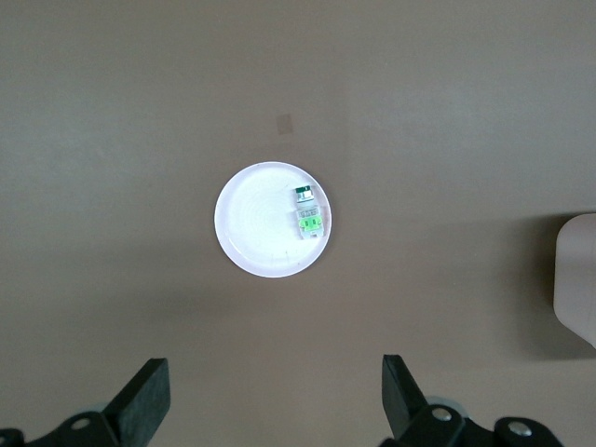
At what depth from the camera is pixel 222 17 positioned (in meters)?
0.54

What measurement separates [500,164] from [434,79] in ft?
0.56

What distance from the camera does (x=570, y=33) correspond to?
548mm

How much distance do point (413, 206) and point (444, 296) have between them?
0.535 feet

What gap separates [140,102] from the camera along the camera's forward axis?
55.9 centimetres

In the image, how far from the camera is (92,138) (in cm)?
56.6

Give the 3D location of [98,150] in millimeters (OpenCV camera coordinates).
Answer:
(-322, -123, 569)

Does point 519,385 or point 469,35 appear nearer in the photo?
point 469,35

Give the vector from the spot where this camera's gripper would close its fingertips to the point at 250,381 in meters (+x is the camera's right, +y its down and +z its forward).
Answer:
(-0.076, 0.205, 0.460)

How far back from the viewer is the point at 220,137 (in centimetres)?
56.7

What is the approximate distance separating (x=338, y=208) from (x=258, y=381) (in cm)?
33.0

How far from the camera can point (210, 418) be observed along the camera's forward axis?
0.63 meters

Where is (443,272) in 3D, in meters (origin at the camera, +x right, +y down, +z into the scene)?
(0.237, 0.075, 0.598)

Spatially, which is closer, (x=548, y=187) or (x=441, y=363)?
(x=548, y=187)

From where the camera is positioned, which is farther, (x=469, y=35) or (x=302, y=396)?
(x=302, y=396)

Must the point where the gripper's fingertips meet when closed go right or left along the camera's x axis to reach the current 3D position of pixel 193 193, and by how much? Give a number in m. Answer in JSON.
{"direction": "left", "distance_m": 0.162}

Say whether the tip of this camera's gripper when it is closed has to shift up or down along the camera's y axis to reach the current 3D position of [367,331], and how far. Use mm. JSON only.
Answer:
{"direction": "down", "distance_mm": 115}

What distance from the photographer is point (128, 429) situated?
115 mm

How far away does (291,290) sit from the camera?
0.60 metres

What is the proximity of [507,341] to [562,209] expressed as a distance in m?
0.24

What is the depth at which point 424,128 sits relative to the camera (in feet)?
1.86

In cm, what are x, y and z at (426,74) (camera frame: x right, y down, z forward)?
(19.5, -23.6, 55.5)

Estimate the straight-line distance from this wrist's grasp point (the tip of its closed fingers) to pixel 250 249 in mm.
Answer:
431

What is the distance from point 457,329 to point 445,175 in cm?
26.2

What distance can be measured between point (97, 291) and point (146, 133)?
27.7 centimetres
